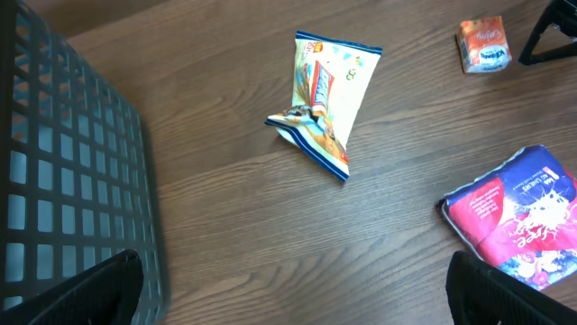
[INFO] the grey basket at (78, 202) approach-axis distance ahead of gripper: 6 inches
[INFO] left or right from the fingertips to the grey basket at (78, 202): Left
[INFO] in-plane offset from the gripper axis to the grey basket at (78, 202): Left by 8 inches / down by 3 inches
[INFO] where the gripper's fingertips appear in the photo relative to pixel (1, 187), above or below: Below
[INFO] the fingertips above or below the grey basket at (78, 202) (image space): Below
